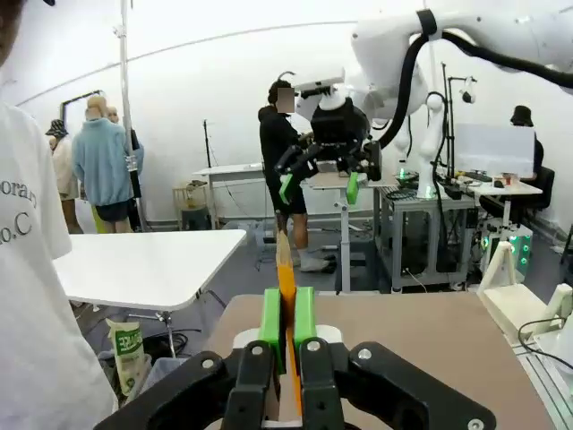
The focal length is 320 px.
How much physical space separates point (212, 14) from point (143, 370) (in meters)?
4.073

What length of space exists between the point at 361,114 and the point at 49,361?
0.619m

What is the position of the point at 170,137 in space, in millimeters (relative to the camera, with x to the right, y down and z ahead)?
(-1586, -1133, 4109)

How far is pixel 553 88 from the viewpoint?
2481mm

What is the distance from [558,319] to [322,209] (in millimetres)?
3590

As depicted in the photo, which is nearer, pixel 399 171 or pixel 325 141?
pixel 325 141

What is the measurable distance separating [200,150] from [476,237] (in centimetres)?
339.5

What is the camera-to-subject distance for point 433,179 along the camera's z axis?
2.086 metres

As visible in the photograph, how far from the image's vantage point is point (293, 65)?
3.653 m

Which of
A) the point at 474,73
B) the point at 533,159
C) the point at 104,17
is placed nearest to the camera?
the point at 533,159

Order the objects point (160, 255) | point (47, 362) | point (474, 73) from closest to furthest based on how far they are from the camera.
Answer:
1. point (47, 362)
2. point (160, 255)
3. point (474, 73)

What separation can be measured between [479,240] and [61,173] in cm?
395.0

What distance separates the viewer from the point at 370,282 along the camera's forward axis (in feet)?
8.221

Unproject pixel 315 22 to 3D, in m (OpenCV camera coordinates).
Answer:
(0.341, -2.436, 3.474)

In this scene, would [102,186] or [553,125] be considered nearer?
[102,186]

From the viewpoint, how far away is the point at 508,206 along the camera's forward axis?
2064mm

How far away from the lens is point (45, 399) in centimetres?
33.3

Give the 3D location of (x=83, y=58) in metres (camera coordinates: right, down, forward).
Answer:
(-3.168, -2.523, 3.890)

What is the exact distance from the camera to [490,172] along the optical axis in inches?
82.57

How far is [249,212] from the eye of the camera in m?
4.142

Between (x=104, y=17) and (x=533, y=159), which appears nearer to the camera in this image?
(x=533, y=159)

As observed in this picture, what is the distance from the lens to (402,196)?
7.282 feet

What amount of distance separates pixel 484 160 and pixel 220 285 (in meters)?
2.433
